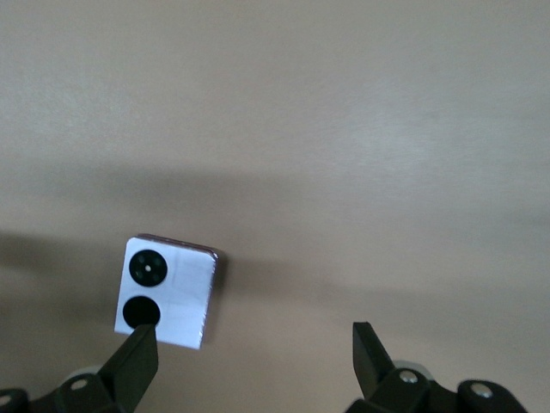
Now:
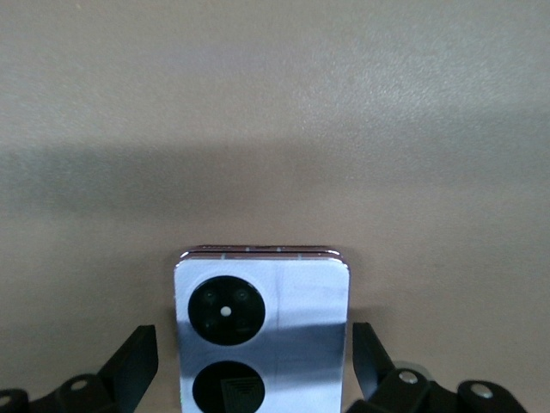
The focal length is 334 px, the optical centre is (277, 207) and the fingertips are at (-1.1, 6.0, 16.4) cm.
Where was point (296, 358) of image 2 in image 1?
[179, 301]
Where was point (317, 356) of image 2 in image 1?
[191, 304]
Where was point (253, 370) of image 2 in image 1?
[156, 304]
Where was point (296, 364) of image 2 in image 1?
[179, 305]
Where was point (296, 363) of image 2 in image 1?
[179, 305]
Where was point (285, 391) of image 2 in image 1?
[171, 319]
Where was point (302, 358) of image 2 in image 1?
[183, 302]
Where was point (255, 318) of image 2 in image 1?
[162, 275]
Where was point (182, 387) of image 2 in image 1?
[118, 305]
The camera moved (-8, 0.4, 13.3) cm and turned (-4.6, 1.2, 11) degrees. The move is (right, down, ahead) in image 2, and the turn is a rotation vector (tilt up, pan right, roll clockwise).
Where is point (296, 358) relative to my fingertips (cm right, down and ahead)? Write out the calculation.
Same point in image 1: (179, 301)
Lens distortion: small
Corrected for the turn = (179, 301) rotated by (4.6, -1.2, -11) degrees = (191, 290)
Shift in x = 191 − 296 = -105 px
Pixels from centre = 191 − 277 = -86 px
Depth = (focal length × move right − pixels from centre × move ahead) / shift = (334 × (-8) − (-86) × 13.3) / (-105) = (-2672 − (-1143.8)) / (-105) = -1528.2 / (-105) = 14.6 cm
Right of the camera = (x − centre x) × depth / focal length = (296 − 277) × 14.6 / 334 = 0.8 cm
Down from the camera = (y − centre y) × depth / focal length = (358 − 207) × 14.6 / 334 = 6.6 cm
From the fingertips = (right, down, depth) − fingertips = (0.8, 6.6, 14.6) − (-1.1, 6.0, 16.4) = (1.9, 0.6, -1.8) cm
Between the fingers? yes
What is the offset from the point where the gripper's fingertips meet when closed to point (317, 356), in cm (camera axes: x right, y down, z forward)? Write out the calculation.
Same point in image 1: (191, 304)
Lens distortion: small
Corrected for the turn = (191, 304) rotated by (4.6, -1.2, -11) degrees = (203, 291)
Shift in x = 203 − 317 = -114 px
Pixels from centre = 203 − 277 = -74 px
Depth = (focal length × move right − pixels from centre × move ahead) / shift = (334 × (-8) − (-74) × 13.3) / (-114) = (-2672 − (-984.2)) / (-114) = -1687.8 / (-114) = 14.8 cm
Right of the camera = (x − centre x) × depth / focal length = (317 − 277) × 14.8 / 334 = 1.8 cm
Down from the camera = (y − centre y) × depth / focal length = (356 − 207) × 14.8 / 334 = 6.6 cm
From the fingertips = (right, down, depth) − fingertips = (1.8, 6.6, 14.8) − (-1.1, 6.0, 16.4) = (2.9, 0.6, -1.6) cm
Between the fingers? maybe
